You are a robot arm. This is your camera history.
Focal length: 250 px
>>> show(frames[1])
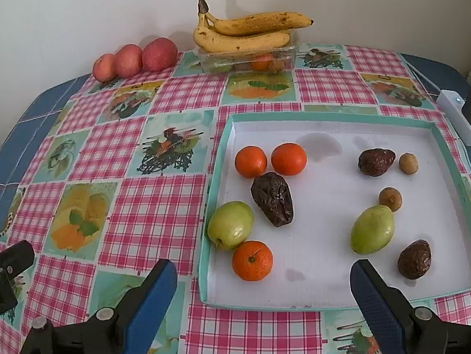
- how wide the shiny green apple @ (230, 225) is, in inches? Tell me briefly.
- About 1.5 in, judging by the image.
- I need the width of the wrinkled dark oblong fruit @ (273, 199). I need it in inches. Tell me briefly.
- Something like 1.3 in.
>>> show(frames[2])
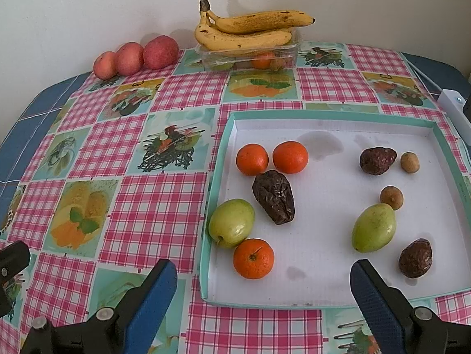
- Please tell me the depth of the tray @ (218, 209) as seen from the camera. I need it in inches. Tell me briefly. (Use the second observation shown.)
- The depth is 9.0 in.
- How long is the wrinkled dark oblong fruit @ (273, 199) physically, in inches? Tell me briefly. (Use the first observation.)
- I'd say 2.1 in.
